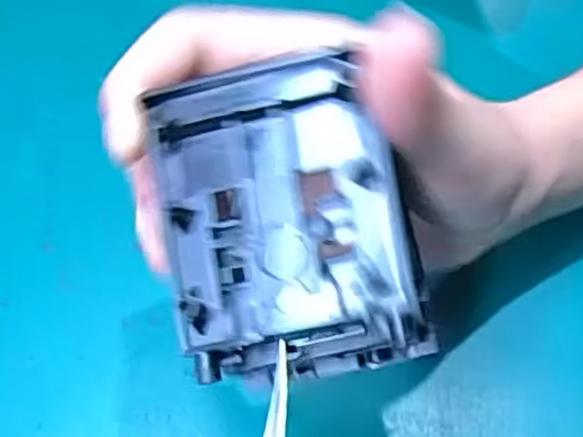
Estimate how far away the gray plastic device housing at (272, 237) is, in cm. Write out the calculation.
Opposite edges: (249, 65), (315, 377)
Real span: about 7.8 cm
Span in pixels = sqrt((315 - 249)^2 + (377 - 65)^2) = 319 px
Focal length: about 760 px
Distance from the camera = focal length * real span / span in pixels = 760 * 7.8 / 319 = 18.6 cm
